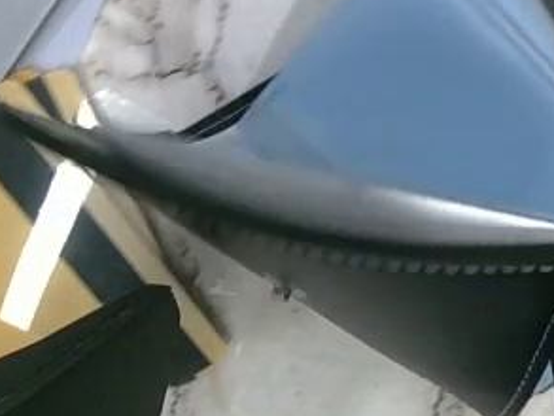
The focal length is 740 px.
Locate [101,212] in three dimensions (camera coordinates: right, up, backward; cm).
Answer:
(-4.2, -0.1, -18.7)

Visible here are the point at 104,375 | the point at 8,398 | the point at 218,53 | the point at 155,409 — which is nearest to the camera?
the point at 8,398

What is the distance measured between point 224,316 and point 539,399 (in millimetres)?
97

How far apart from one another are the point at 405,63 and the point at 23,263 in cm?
10.5

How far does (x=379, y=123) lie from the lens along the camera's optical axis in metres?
0.158

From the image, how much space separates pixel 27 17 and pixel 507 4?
0.347ft

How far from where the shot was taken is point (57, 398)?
102mm

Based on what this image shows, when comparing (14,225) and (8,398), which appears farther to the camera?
(14,225)

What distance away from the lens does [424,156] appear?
0.160 metres

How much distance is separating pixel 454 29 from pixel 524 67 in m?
0.017

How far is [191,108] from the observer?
0.184 m

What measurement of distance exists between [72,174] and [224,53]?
0.150 feet

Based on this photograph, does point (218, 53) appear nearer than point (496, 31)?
No

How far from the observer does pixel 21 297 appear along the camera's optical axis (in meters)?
0.193

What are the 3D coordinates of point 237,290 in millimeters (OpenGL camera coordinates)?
(-10, -22, -199)

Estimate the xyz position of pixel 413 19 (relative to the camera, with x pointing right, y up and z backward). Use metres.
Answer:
(0.028, 0.039, -0.150)

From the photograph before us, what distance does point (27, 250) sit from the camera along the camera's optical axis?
0.189 meters

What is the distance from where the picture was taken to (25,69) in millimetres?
178

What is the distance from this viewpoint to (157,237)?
0.194m

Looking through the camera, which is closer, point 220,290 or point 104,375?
point 104,375

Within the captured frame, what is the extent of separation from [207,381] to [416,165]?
0.088 metres

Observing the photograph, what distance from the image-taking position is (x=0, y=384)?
0.323ft

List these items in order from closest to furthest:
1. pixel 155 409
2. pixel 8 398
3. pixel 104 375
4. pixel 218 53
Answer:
1. pixel 8 398
2. pixel 104 375
3. pixel 155 409
4. pixel 218 53
